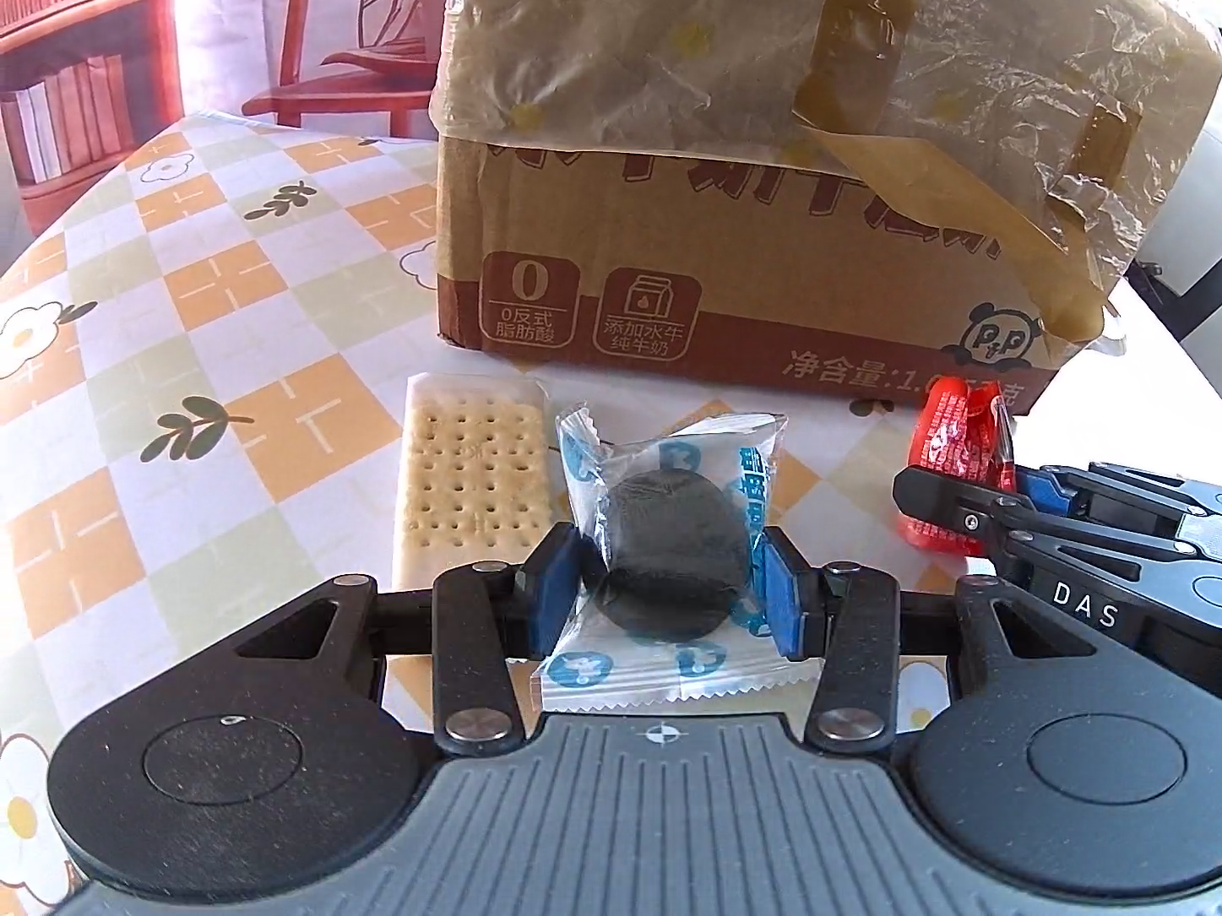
Please say which way the red sachet must be moved horizontally for it to be centred in this photo.
(1) left (2) right
Answer: (1) left
Someone wants to drag the red sachet to the dark round cookie. Do they drag it right or left in the picture?
(1) left (2) right
Answer: (1) left
right or left: where does the red sachet have to go to get to the large cardboard box located at [673, 266]?
(1) left (2) right
Answer: (1) left
